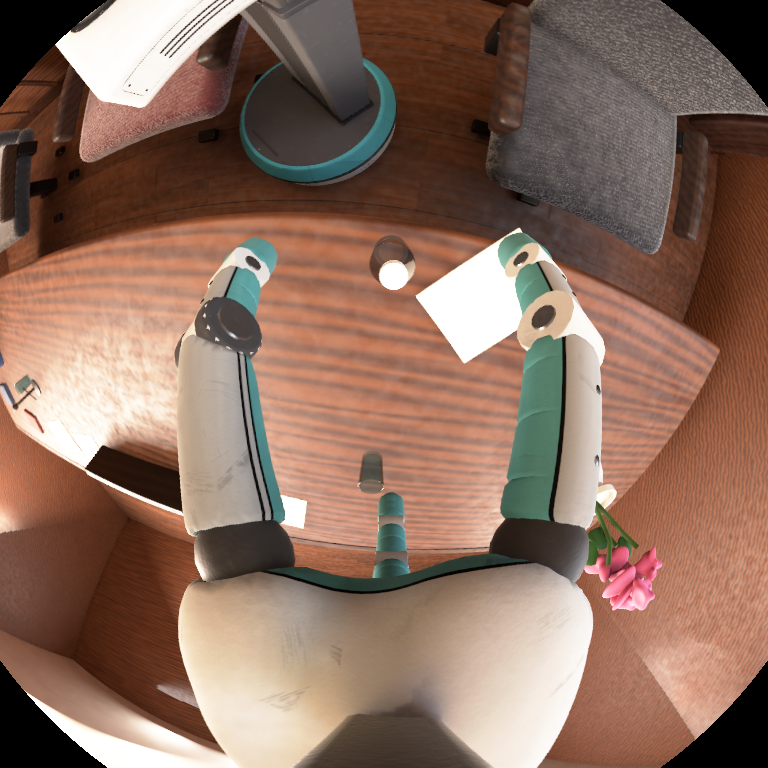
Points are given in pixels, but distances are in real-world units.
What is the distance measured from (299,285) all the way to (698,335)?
1.19 metres

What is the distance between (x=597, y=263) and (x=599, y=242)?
11.8 centimetres

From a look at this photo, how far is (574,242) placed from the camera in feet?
3.57

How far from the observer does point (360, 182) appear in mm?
1002

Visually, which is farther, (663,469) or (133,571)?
(133,571)

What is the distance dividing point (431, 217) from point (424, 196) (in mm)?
101

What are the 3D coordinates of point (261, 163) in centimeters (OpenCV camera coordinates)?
(-45.1, -81.2, 76.1)

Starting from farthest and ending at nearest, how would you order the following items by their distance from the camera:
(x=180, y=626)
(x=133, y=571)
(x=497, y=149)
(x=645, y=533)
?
(x=133, y=571) → (x=645, y=533) → (x=497, y=149) → (x=180, y=626)

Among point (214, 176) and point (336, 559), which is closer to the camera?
point (214, 176)

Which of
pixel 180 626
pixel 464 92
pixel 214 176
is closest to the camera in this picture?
pixel 180 626

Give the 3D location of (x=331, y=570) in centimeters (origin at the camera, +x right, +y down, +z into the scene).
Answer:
(-71.8, 255.0, 328.0)

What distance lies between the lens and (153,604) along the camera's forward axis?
7.317 ft

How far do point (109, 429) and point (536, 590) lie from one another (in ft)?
4.43

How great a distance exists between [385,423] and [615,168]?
3.331 ft

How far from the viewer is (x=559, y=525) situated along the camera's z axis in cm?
3.6

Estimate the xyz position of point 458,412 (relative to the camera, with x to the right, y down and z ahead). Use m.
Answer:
(0.179, 0.068, 0.667)

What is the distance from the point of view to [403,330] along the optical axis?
1.813ft

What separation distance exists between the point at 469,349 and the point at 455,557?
10.976 feet

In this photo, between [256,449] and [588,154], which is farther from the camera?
[588,154]

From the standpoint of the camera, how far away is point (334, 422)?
68.7cm

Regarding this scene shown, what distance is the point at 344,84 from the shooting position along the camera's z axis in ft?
1.41

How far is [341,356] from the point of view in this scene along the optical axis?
1.923 ft

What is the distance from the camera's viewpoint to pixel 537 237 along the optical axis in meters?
1.10
